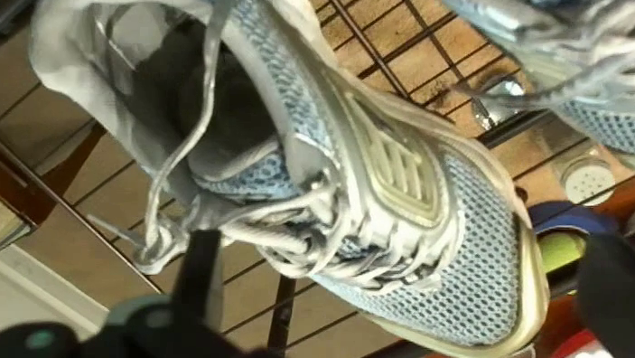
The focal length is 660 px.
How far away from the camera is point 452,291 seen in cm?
28.0

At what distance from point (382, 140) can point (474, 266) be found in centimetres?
7.3

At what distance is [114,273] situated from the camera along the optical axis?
5.927 feet

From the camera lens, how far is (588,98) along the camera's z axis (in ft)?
0.786

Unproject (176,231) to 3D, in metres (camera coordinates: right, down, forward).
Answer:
(-0.046, 0.017, 0.214)

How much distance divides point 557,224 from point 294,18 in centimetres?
47.7

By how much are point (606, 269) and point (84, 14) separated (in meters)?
0.168

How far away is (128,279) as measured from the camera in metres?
1.813

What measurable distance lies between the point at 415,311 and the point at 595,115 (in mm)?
106

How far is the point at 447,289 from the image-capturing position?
280 mm

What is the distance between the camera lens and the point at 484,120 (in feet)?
1.801

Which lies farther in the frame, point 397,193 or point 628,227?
point 628,227

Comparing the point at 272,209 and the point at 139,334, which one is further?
the point at 272,209

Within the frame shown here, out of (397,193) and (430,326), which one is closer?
(397,193)

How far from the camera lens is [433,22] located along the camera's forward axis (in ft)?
1.608

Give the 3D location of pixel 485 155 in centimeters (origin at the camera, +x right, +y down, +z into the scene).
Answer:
(7.1, -1.0, 28.9)

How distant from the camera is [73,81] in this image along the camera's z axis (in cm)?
21.7
